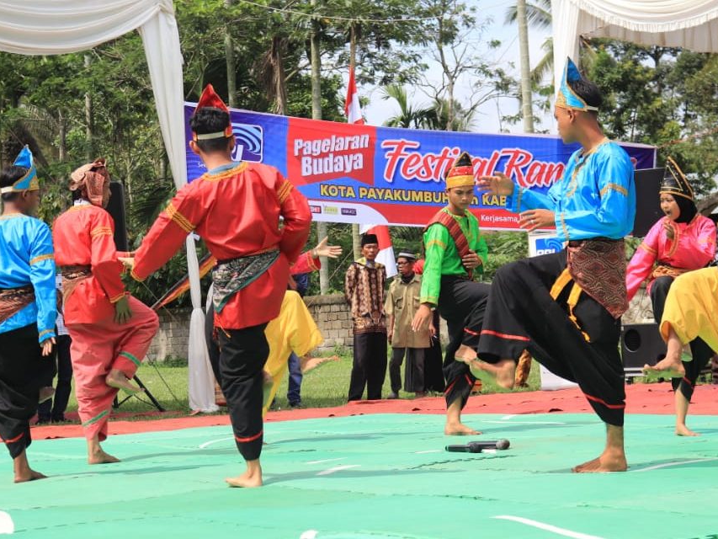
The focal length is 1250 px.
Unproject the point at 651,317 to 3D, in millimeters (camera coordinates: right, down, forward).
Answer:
(4586, 760, 19539)

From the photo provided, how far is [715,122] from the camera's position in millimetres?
31362

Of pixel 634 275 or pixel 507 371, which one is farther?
pixel 634 275

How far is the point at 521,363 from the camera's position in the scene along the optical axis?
14180mm

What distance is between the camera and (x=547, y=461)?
621cm

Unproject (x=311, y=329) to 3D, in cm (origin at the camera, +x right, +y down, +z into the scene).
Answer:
(-32, 40, 824)

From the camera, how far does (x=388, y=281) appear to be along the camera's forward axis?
1006 inches

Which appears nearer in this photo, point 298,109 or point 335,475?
point 335,475

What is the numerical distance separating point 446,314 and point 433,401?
4851 millimetres

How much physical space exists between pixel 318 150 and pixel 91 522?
912cm

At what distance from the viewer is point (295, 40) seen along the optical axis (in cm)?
2607

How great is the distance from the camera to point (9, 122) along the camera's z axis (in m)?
26.6

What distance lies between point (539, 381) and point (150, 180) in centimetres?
1454

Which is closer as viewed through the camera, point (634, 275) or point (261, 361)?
point (261, 361)

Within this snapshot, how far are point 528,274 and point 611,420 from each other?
769 mm

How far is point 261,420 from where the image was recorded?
19.0 feet

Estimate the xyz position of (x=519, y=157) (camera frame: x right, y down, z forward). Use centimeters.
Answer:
(187, -130, 1449)

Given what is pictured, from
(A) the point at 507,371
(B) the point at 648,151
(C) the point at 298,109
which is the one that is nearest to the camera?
(A) the point at 507,371

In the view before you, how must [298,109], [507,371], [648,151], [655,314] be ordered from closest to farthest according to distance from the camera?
[507,371]
[655,314]
[648,151]
[298,109]

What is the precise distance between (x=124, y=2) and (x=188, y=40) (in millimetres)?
14138

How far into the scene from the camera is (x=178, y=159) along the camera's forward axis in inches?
464

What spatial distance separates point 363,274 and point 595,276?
26.5 feet

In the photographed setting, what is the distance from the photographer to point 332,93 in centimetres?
2754
